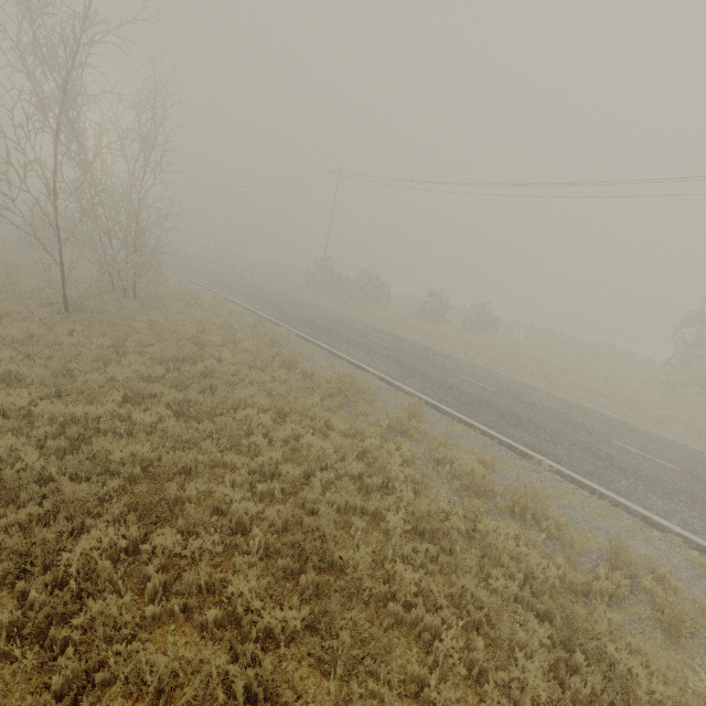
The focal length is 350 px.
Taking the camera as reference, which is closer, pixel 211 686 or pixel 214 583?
pixel 211 686

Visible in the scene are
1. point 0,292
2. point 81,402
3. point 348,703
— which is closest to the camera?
point 348,703

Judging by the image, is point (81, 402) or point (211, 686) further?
point (81, 402)

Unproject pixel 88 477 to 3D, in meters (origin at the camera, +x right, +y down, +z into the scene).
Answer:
(-4.76, 2.23, 6.36)

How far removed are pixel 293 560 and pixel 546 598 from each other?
149 inches

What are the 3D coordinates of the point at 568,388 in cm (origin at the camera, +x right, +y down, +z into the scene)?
(1072, 178, 1755)

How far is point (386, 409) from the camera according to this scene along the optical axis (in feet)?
36.7

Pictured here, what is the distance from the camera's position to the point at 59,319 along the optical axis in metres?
13.4

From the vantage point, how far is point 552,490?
8547mm

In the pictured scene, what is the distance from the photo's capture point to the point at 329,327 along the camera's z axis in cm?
2041

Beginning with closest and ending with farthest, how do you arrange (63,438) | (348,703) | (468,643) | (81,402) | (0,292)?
1. (348,703)
2. (468,643)
3. (63,438)
4. (81,402)
5. (0,292)

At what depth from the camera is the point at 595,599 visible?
5762mm

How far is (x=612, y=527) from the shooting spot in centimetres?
756

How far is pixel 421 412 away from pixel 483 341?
15031mm

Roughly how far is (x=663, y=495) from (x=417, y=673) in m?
8.37

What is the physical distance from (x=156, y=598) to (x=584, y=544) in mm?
6932

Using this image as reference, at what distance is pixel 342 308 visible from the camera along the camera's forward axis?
2977cm

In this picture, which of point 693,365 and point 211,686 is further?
point 693,365

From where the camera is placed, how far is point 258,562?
16.9ft

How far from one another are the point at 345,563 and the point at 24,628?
12.7 ft

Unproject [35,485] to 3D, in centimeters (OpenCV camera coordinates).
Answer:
(-524, 220, 583)

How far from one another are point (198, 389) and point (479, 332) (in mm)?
24403
